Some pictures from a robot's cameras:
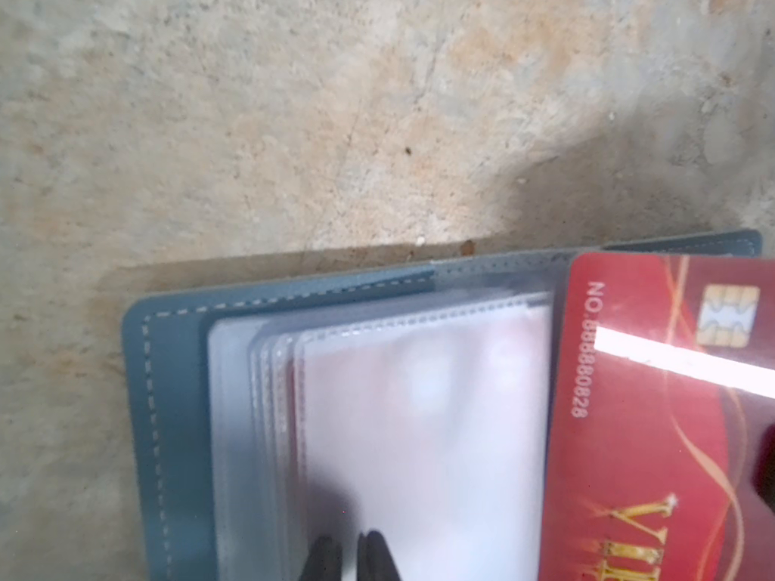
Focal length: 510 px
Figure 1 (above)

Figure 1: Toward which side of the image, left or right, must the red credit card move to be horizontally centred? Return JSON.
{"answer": "left"}

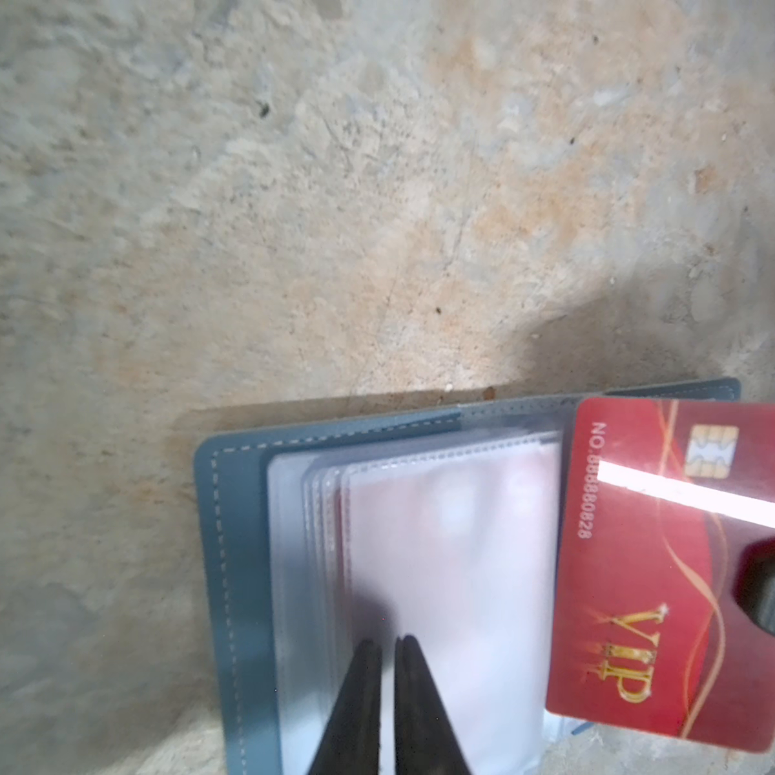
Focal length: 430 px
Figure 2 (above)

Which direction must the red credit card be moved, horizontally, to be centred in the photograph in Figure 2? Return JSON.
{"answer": "left"}

